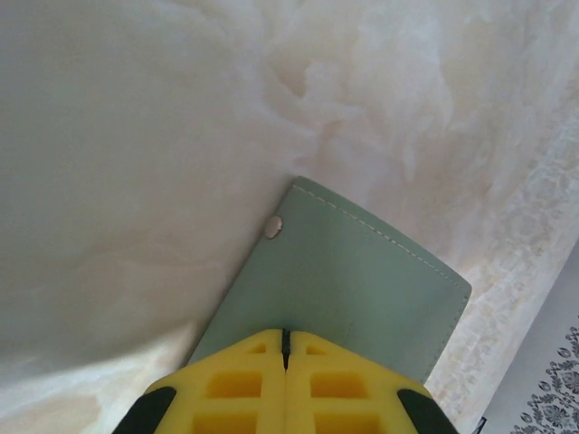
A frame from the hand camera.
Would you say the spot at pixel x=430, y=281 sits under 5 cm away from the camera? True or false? false
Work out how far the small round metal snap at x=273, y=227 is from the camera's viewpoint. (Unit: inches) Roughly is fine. That's 4 in.
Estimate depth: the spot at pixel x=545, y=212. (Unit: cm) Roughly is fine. Somewhere near 30 cm.
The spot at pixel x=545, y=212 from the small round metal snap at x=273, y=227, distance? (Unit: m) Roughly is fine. About 0.30 m apart.
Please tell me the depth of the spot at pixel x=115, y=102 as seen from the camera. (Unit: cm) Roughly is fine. That's 7 cm.
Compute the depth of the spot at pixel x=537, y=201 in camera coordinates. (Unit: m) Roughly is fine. Its depth is about 0.27 m.
